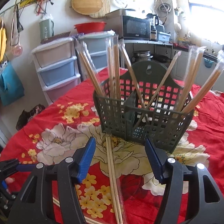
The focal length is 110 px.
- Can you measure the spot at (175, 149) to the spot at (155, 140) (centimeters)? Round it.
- ~5 centimeters.
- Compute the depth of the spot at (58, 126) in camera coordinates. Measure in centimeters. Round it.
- ~27 centimeters.
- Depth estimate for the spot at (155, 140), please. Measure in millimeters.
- ~191 millimeters.
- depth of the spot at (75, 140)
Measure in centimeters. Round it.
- ~24 centimeters.
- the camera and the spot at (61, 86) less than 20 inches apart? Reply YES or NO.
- NO.
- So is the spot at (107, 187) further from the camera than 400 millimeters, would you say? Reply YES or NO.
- NO.
